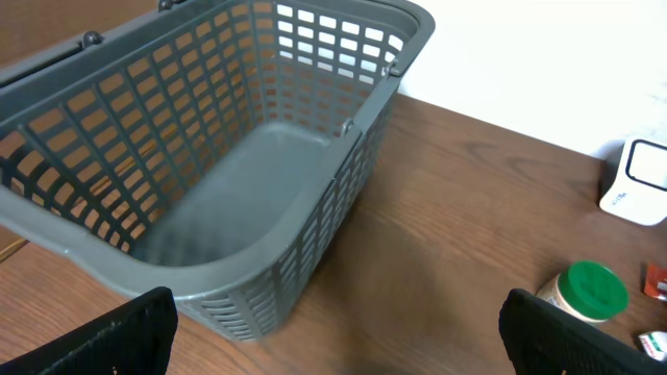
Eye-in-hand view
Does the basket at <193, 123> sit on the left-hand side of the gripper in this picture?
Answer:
yes
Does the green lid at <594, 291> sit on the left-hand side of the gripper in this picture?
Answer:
no
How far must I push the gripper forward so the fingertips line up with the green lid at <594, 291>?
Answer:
Around 22.7 centimetres to go.
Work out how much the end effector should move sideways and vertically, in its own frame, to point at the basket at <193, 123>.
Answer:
Aligning the claw with the basket at <193, 123> in gripper coordinates takes 20.2 centimetres left and 5.5 centimetres down.
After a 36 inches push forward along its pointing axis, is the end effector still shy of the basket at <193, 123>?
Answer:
no
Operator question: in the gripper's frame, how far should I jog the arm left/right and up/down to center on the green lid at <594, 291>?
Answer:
The gripper should go 30.0 centimetres right and 20.8 centimetres down.
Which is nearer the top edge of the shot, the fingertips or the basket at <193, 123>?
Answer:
The basket at <193, 123> is nearer the top of the shot than the fingertips.
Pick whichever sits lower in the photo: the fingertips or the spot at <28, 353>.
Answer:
In the photo, the spot at <28, 353> appears lower than the fingertips.
